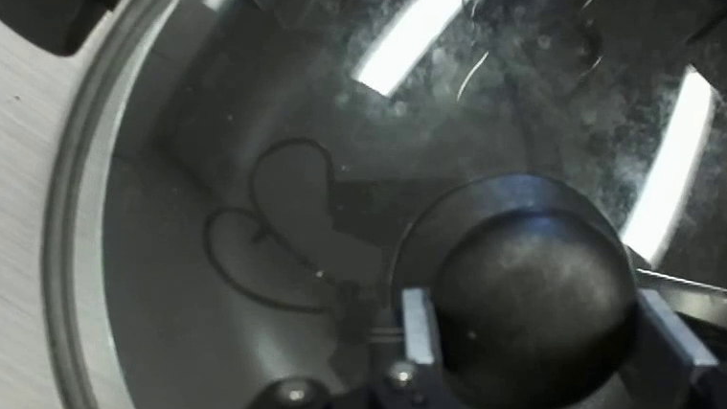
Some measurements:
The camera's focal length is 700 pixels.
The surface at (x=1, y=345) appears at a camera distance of 30.7 cm.
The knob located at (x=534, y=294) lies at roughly 15.7 cm from the camera.
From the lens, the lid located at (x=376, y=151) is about 20.9 cm away.
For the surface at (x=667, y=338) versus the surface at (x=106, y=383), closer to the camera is the surface at (x=667, y=338).
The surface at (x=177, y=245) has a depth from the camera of 20.6 cm.
